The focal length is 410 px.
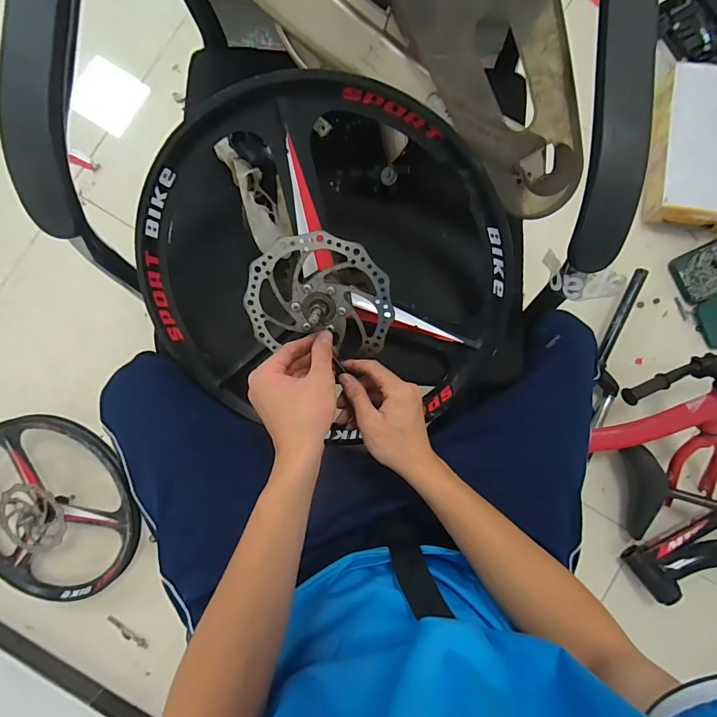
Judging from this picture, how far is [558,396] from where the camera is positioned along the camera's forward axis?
0.522 meters

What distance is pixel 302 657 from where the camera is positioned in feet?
1.234

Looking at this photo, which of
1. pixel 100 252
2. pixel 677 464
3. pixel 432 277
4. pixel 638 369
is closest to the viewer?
pixel 100 252

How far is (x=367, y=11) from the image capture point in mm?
412

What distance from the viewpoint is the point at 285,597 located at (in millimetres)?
338

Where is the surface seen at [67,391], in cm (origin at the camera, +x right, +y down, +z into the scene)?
(-70.9, 8.4, 105.0)

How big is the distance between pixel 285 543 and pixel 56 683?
94.9cm

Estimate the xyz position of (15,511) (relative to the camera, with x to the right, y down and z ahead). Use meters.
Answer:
(-0.708, 0.323, 0.888)

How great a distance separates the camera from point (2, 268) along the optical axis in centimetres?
104.8

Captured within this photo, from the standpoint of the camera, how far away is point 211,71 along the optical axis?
60.2cm

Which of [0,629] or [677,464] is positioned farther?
[0,629]

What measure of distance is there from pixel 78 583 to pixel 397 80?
1.163 metres

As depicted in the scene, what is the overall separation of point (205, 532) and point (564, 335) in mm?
506

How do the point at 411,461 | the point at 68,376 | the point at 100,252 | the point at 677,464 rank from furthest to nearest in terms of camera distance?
the point at 68,376 > the point at 677,464 > the point at 100,252 > the point at 411,461

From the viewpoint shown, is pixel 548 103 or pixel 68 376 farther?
pixel 68 376

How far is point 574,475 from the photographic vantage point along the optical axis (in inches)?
19.75

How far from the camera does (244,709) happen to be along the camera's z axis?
0.292 meters

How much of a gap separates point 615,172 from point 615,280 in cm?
10.9

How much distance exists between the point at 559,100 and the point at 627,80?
0.087 metres

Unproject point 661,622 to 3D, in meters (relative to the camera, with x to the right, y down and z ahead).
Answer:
(0.730, 0.634, 0.911)

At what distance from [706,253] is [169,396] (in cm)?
120.7

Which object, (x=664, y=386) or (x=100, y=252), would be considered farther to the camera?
(x=664, y=386)

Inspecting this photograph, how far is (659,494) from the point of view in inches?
33.27
